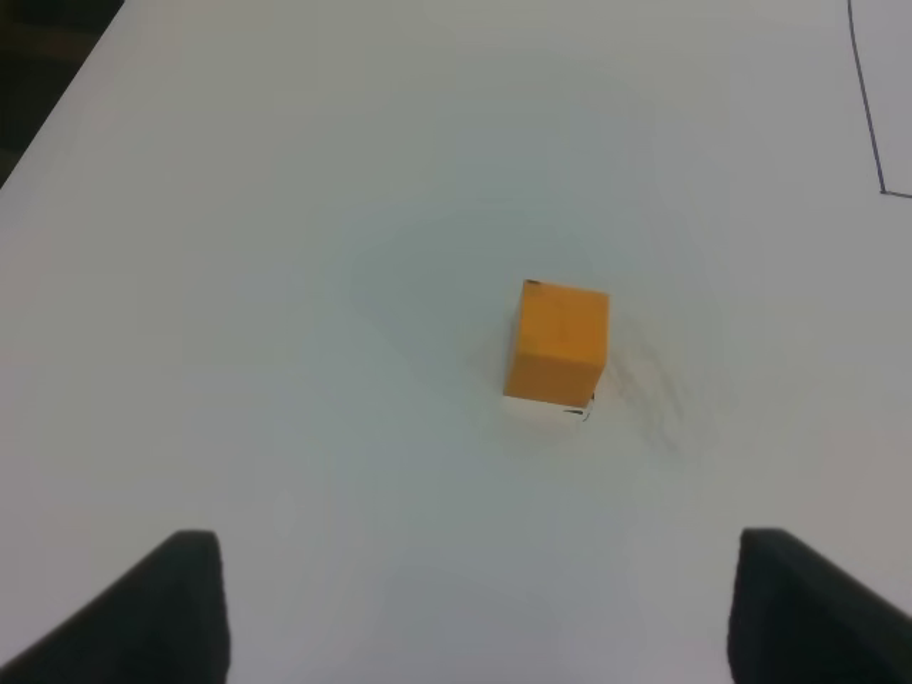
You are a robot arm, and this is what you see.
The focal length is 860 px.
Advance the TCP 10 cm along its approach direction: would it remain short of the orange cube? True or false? True
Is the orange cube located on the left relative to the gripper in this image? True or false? False
